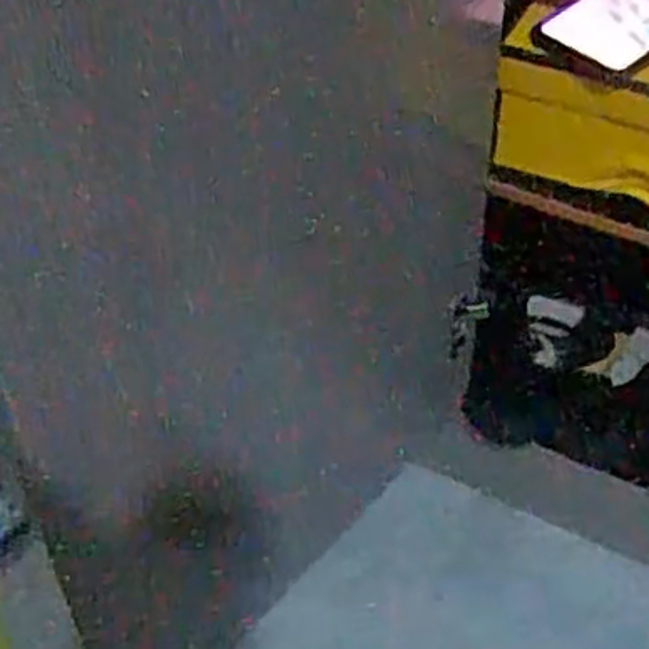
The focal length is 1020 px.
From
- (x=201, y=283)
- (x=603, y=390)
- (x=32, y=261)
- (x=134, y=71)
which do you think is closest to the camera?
(x=134, y=71)

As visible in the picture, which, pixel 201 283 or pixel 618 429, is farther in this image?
pixel 618 429

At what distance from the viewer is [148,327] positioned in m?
0.735

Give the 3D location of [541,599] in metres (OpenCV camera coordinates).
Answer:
(0.179, 0.227, 0.864)

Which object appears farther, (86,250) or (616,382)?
(616,382)

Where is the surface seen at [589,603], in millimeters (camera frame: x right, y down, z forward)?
(217, 227, 856)

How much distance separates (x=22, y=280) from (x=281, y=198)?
195 mm

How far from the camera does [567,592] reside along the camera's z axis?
2.836ft

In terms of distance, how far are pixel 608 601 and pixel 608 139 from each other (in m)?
0.382

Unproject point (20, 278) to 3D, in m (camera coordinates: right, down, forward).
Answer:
(-0.201, -0.031, 0.671)

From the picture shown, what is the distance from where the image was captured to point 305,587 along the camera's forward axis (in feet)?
2.849

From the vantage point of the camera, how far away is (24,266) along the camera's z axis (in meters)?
0.661

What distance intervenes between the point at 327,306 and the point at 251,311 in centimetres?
6.3

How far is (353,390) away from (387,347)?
0.051 m

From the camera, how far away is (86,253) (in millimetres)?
662

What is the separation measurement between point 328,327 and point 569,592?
30.0cm

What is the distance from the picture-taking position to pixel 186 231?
71.4 cm

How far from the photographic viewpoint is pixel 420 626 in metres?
0.853

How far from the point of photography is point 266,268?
30.39 inches

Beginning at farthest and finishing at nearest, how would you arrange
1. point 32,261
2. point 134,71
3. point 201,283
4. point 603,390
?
point 603,390 → point 201,283 → point 32,261 → point 134,71

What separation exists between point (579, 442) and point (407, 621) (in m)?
0.204

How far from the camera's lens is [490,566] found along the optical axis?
2.922ft
